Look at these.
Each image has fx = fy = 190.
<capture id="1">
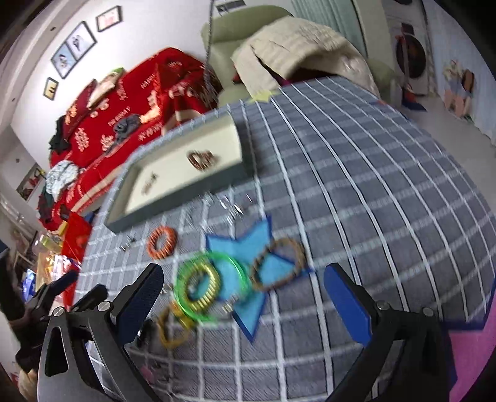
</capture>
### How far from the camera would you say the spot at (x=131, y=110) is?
Roughly 135.2 cm.

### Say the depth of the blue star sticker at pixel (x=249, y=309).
Roughly 16.3 cm.

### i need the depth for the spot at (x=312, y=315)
Roughly 13.9 cm.

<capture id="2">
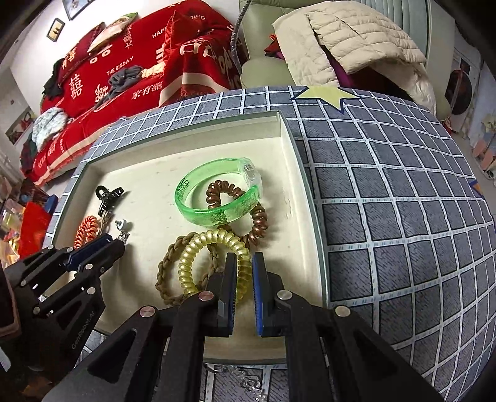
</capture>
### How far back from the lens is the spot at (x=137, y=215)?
Roughly 18.0 cm.

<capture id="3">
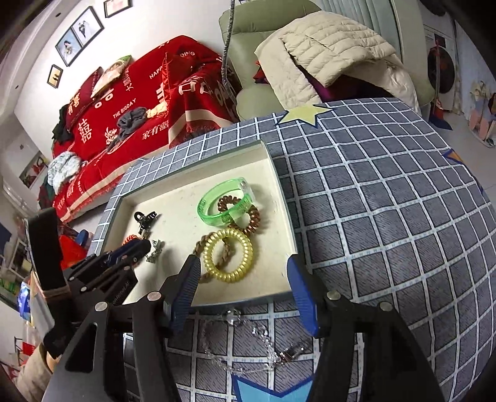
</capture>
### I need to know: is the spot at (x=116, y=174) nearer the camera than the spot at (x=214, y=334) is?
No.

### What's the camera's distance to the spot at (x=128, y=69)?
Roughly 105.2 cm.

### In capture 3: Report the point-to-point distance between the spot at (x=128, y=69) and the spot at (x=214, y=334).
Roughly 185.8 cm.

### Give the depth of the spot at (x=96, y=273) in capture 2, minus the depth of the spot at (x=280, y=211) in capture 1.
-10.5 cm.

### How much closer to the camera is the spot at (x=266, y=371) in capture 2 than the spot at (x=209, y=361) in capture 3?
4.7 cm.

